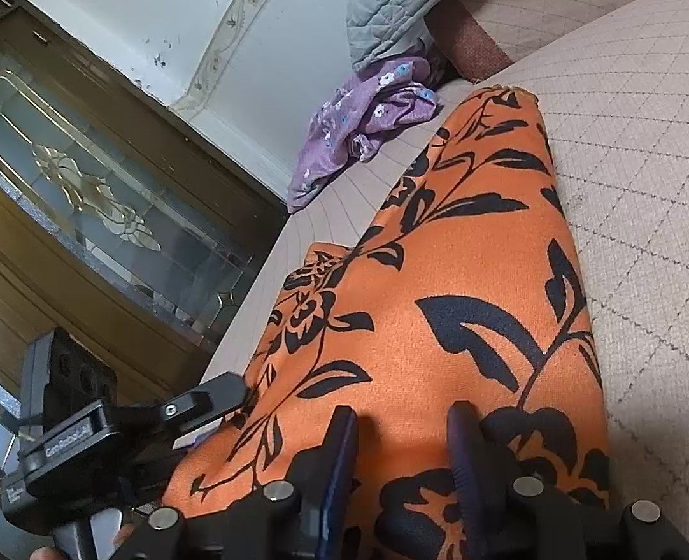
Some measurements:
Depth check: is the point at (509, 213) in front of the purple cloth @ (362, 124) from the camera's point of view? Yep.
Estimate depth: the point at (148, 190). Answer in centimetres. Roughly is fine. The point at (148, 190) sits about 113 cm away.
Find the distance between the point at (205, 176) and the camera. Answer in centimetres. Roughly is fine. Maybe 126 cm.
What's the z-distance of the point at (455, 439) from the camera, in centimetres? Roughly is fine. That's 9 cm.
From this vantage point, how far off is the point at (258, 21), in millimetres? Depth: 964 mm.
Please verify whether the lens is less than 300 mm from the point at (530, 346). Yep.
